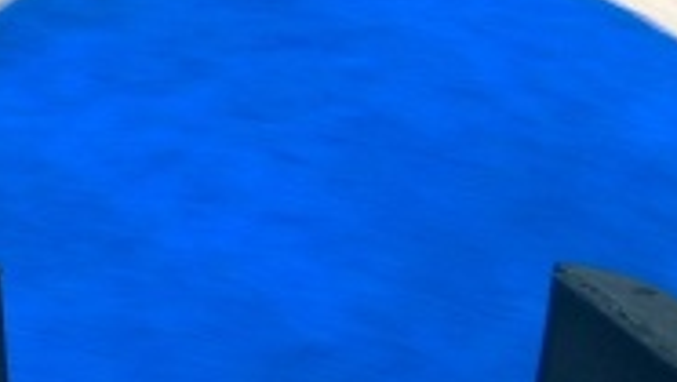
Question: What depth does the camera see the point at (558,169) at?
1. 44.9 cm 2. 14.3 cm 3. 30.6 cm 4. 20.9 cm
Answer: 4.

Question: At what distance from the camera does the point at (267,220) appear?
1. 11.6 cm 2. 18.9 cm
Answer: 2.

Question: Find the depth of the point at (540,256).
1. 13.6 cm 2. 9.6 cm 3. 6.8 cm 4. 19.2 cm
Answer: 4.

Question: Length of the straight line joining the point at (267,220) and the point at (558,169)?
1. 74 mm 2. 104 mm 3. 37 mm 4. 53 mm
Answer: 1.

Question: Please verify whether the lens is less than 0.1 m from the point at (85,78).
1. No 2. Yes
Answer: 1.

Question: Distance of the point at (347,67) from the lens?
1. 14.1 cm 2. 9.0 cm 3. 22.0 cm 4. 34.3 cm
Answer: 3.

